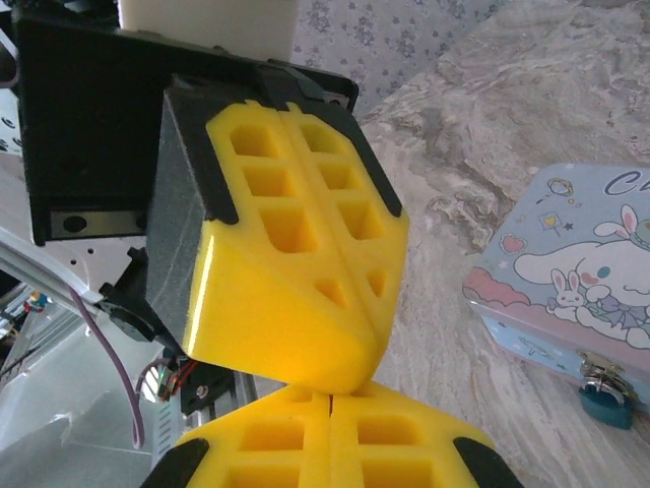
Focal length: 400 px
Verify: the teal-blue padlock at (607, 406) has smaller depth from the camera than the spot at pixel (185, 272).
no
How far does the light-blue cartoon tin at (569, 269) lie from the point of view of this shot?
23.3 centimetres
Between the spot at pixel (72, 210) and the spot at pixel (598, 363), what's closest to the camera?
the spot at pixel (72, 210)
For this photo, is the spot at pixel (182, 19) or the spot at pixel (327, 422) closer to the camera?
the spot at pixel (327, 422)
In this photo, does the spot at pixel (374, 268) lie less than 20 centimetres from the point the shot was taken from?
yes
